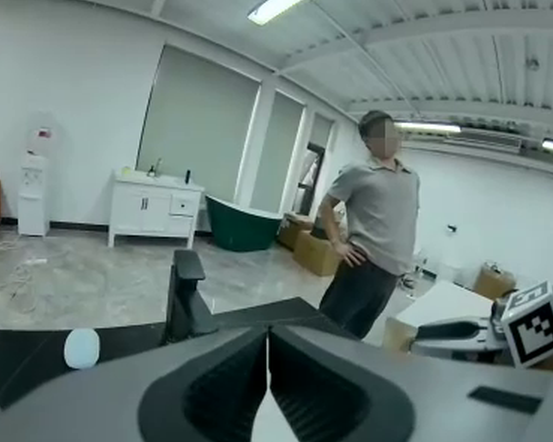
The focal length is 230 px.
(1) I need to know which of the spot at column 239, row 183 and the spot at column 74, row 131 is farther from the camera.
Solution: The spot at column 239, row 183.
(2) depth of the spot at column 105, row 105
[feet] Round it.
Solution: Approximately 7 ft.
(3) Which one is closer up, the spot at column 186, row 152 or the spot at column 83, row 131?
Solution: The spot at column 83, row 131.
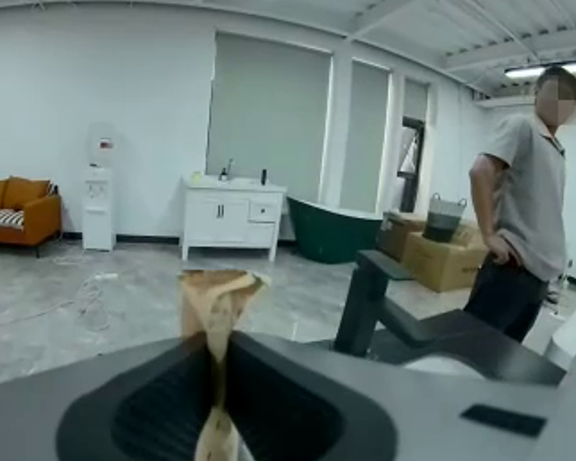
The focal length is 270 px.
(4) I need to know which of the spot at column 360, row 327 and the spot at column 235, row 129 is farther from the camera.
Solution: The spot at column 235, row 129.
(5) depth of the spot at column 34, row 43
[feet] Round it.
Solution: Approximately 5 ft.
(6) Which one is closer up, the spot at column 358, row 136 or the spot at column 86, row 340?
Solution: The spot at column 86, row 340.
